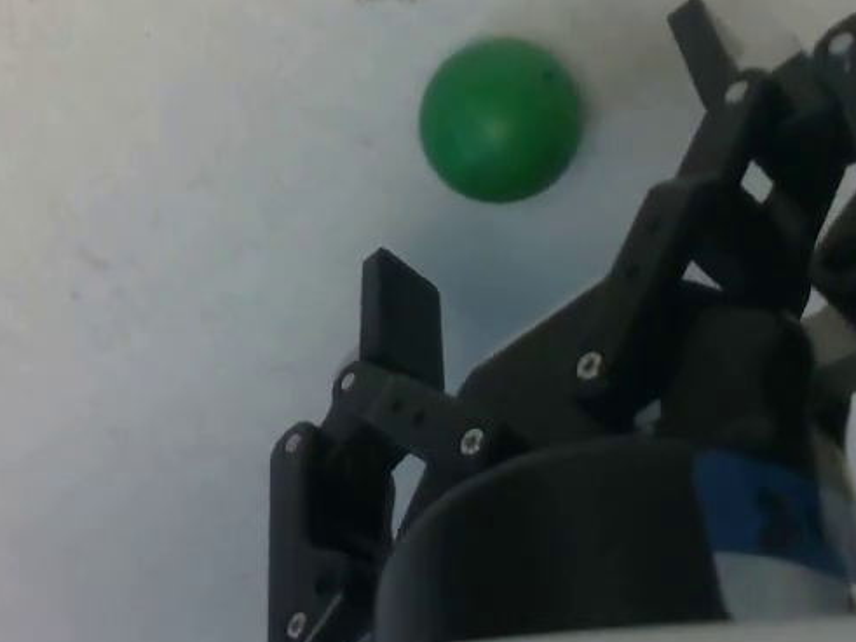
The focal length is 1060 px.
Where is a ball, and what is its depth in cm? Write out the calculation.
Pixel: (501, 117)
Opposite edges: (480, 201), (521, 39)
Size in the image = √((521 - 480)² + (201 - 39)²) = 167 px
True size ≈ 4.3 cm
Depth = focal length · true size / size in the image = 1060 · 4.3 / 167 = 27.3 cm
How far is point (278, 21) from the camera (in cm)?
29.3
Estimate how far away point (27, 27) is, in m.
0.295
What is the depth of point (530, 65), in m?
0.271
